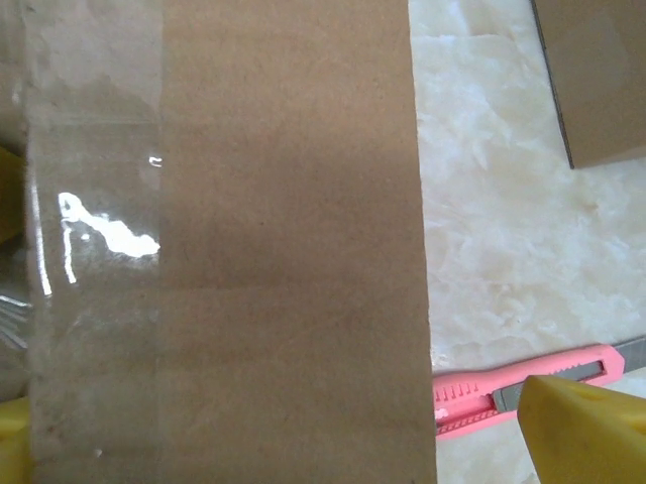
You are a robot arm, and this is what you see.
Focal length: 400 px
How far does the knife at pixel (505, 399) sit from the gripper fingertips? Tell me briefly.
Answer: Approximately 18.7 centimetres.
